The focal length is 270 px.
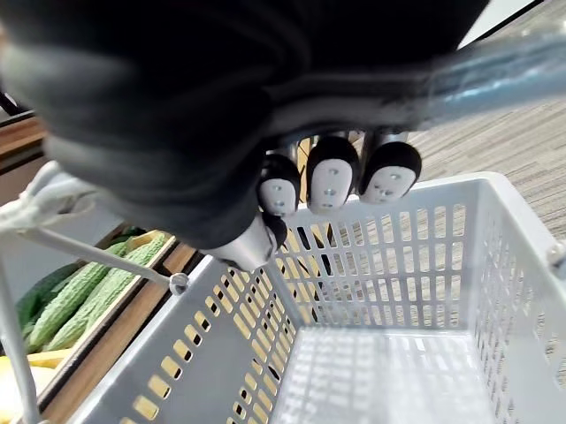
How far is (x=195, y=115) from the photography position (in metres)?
0.051

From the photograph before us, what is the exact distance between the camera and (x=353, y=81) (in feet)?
0.204

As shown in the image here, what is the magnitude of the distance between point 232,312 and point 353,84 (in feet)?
0.833

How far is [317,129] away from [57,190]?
0.095 meters

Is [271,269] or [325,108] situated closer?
[325,108]

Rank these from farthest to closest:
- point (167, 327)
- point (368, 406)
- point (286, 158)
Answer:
point (368, 406)
point (167, 327)
point (286, 158)

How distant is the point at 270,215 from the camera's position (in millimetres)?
104

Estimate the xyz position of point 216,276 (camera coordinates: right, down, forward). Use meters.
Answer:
(-0.060, 0.055, 0.267)

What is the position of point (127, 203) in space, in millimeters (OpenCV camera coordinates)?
(-37, -5, 66)

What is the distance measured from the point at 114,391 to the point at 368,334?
0.279 m

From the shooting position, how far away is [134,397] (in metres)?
0.172

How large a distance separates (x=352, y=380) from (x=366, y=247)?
156 mm

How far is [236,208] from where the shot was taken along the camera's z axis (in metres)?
0.074

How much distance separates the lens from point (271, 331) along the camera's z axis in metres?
0.334

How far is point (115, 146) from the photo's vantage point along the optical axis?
0.168 ft

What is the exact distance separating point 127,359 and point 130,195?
167 millimetres

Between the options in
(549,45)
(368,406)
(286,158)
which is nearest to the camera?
(549,45)

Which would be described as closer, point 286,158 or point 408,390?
point 286,158

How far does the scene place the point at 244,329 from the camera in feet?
0.943

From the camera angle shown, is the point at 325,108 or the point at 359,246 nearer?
the point at 325,108

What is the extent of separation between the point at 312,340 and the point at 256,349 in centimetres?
8.9

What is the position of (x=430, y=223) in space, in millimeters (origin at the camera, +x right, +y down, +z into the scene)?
(149, 1, 259)

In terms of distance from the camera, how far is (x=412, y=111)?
0.064 meters
